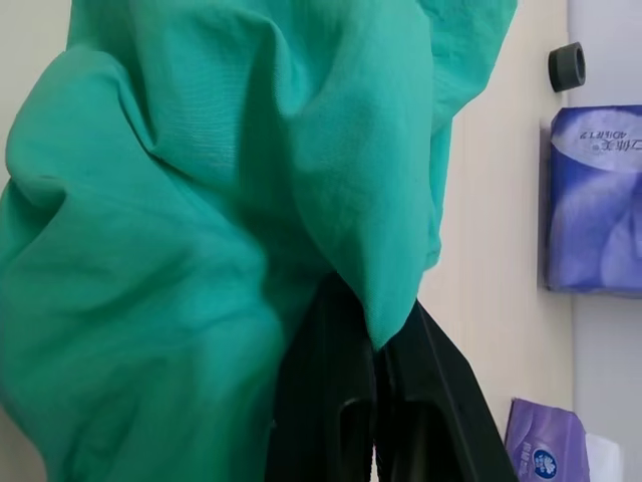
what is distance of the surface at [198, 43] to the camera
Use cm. around 7.7 cm
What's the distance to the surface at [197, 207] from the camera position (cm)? around 8.8 cm
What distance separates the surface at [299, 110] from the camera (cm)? around 7.2 cm
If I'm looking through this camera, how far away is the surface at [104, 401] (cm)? around 7.6 cm
